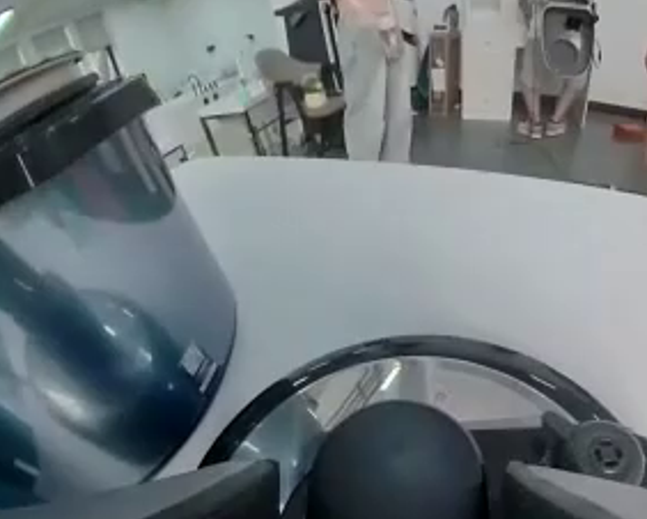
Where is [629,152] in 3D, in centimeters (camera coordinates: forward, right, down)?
(190.7, 219.1, -86.0)

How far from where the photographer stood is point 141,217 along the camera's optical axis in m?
0.201

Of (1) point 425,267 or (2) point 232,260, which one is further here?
(2) point 232,260

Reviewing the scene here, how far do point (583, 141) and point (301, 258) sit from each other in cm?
280.3

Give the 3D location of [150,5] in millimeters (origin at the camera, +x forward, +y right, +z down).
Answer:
(6472, -3841, -5363)

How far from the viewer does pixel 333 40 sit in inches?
82.56

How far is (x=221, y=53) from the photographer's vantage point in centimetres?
704.1

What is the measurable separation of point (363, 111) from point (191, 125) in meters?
3.898

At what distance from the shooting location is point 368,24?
1.373 meters

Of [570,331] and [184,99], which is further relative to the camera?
[184,99]

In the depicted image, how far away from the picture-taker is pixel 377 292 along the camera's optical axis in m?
0.278

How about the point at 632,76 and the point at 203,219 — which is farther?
the point at 632,76

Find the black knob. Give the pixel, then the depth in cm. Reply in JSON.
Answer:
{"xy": [388, 483], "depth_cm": 7.1}

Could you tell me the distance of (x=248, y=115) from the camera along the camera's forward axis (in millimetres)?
2375

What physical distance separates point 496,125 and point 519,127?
0.683 ft

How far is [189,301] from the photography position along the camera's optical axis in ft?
0.751

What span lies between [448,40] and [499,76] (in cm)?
50.7

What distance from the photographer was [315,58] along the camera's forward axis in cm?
221.9

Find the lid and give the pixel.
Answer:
(565, 389)
